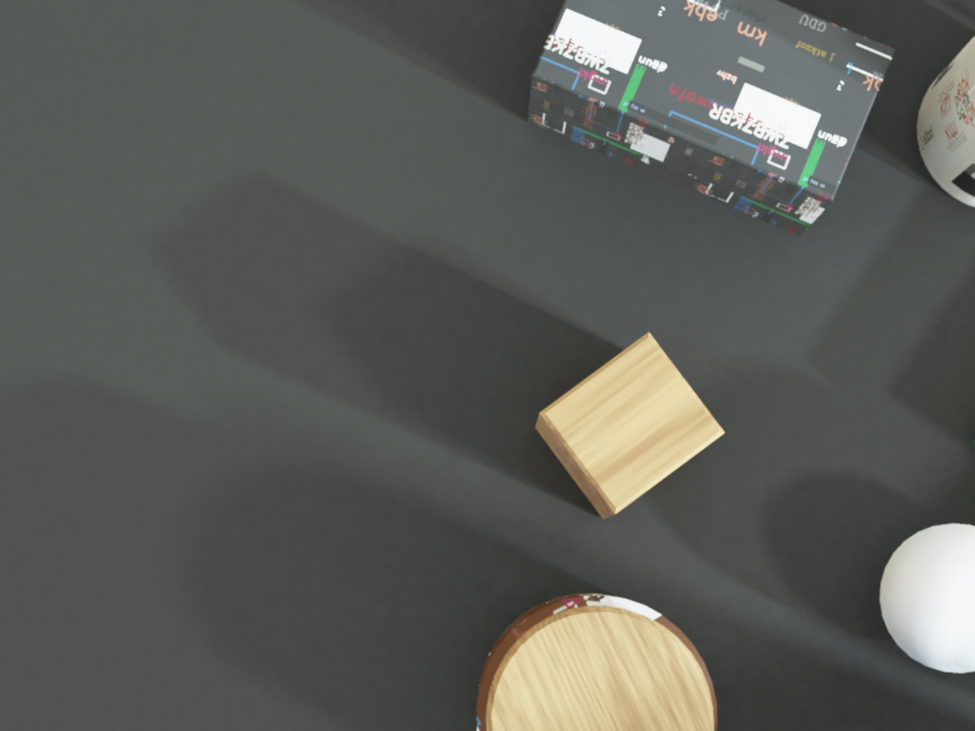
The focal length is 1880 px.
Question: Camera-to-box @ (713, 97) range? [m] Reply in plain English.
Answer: Approximately 0.694 m.

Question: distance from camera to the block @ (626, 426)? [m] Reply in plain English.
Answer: Somewhere near 0.682 m.

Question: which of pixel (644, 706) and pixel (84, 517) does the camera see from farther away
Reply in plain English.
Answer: Looks like pixel (84, 517).

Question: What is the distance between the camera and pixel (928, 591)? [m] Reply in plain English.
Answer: Estimated at 0.697 m.

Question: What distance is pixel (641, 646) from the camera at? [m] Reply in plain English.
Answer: Approximately 0.651 m.

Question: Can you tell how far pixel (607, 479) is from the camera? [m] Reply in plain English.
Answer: Maybe 0.680 m.

